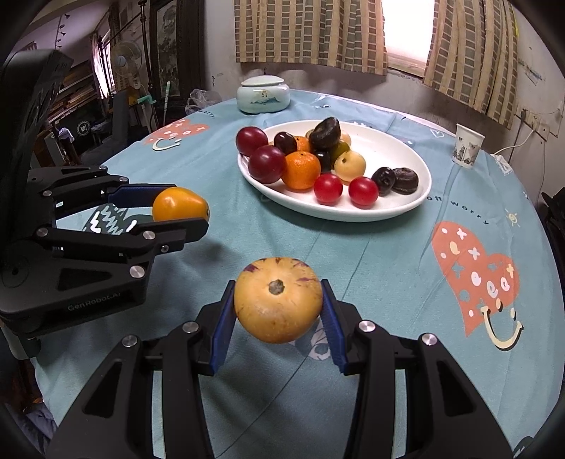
Quick one: point 132,82 or point 383,310, which is farther out from the camera? Answer in a sentence.
Answer: It would be point 132,82.
At what distance from the camera does point 133,330 appear? Tell me briefly.
Answer: Close to 13.5 centimetres.
Tell me how far into the scene point 388,319 sits, measured from the camera. Tell me briefly.
Answer: Somewhere near 14.5 centimetres.
How far back from the lens is point 347,53? Answer in a sentence.
Answer: The camera is 71.8 centimetres from point 347,53.
